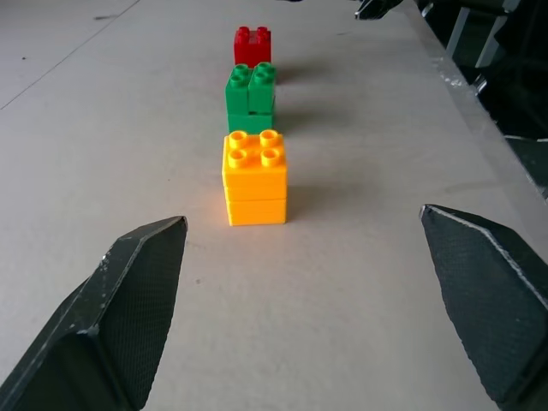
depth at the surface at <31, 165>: 21.6cm
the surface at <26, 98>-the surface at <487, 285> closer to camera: the surface at <487, 285>
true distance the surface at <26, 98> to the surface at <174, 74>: 12.3cm
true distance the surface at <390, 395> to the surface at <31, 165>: 24.0cm
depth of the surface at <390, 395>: 12.1cm
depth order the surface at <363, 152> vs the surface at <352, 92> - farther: the surface at <352, 92>
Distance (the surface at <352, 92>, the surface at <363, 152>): 8.3cm
